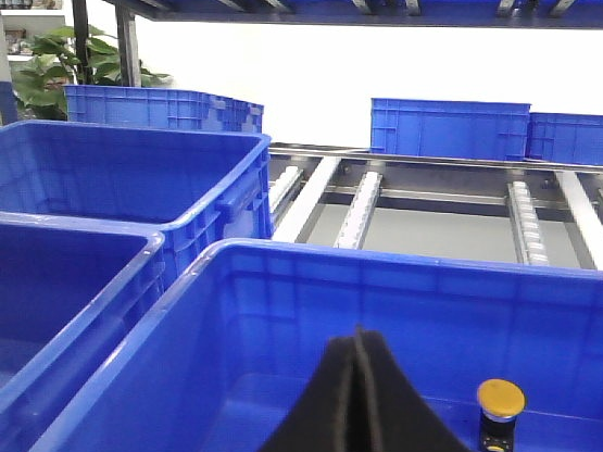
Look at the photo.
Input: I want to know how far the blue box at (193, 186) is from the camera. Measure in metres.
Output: 0.860 m, roughly.
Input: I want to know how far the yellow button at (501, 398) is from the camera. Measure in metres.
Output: 0.444 m, roughly.
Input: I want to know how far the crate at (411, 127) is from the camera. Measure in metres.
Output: 1.469 m, roughly.
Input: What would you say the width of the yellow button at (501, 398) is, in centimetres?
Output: Looks like 3.8 cm.
